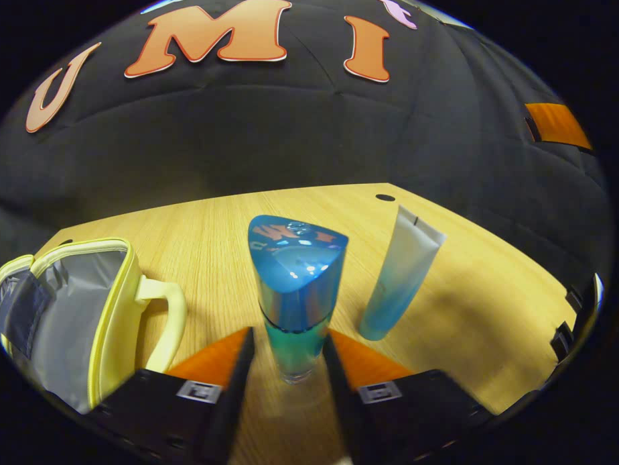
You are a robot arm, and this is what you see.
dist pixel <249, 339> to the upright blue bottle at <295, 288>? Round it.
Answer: About 0.09 m.
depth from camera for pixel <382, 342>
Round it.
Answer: About 0.18 m.
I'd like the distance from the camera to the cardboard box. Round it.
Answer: Not in view.
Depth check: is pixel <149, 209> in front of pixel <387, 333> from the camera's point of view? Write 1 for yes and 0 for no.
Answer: 0
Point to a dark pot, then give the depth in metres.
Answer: Not visible.
